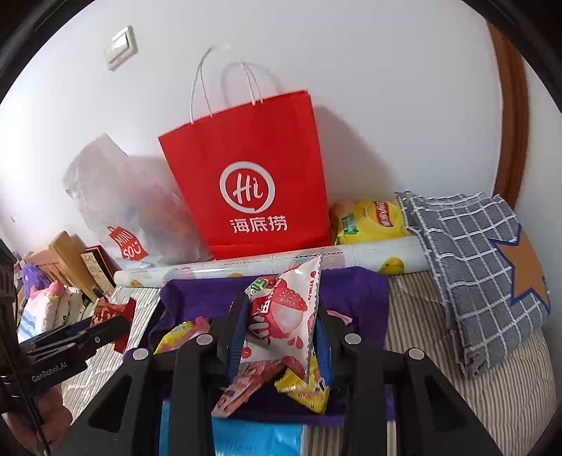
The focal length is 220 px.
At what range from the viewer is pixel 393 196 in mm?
396

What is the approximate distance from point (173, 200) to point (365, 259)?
0.368 meters

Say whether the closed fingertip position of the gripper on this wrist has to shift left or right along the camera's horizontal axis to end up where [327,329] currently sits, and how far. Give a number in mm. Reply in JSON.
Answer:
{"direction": "right", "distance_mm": 19}

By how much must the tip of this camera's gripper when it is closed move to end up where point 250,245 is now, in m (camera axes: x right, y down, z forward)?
(-0.049, -0.033, 0.250)

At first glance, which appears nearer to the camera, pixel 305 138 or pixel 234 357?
pixel 234 357

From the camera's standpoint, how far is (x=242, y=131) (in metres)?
0.249

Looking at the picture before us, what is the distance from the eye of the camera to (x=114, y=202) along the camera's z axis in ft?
0.967

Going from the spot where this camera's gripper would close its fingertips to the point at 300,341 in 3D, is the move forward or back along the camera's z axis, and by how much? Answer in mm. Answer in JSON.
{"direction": "back", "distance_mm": 39}

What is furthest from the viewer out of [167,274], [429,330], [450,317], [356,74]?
[167,274]

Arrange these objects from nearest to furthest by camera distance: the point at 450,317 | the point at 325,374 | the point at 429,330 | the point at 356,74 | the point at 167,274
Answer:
the point at 325,374 < the point at 450,317 < the point at 429,330 < the point at 356,74 < the point at 167,274

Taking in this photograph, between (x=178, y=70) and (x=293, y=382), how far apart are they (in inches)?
19.28

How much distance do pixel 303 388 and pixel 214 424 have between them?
94mm

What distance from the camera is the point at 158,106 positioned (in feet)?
1.035

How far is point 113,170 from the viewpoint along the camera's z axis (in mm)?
280

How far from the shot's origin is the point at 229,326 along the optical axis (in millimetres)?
84

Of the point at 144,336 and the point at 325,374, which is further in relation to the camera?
the point at 144,336

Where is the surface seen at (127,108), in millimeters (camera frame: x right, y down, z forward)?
(-324, -293, 311)

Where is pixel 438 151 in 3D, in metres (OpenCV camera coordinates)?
(0.323, -0.185, 0.314)

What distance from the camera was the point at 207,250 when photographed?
1.448 feet

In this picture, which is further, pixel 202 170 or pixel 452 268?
pixel 202 170

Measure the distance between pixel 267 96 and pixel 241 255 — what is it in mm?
289

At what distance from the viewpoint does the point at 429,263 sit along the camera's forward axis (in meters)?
0.267

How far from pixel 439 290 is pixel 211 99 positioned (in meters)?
0.481

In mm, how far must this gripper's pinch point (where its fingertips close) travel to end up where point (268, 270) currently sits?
201

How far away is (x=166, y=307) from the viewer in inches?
12.79

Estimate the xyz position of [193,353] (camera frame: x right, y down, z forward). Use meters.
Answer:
(-0.030, 0.039, 0.065)

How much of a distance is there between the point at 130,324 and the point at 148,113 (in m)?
0.404
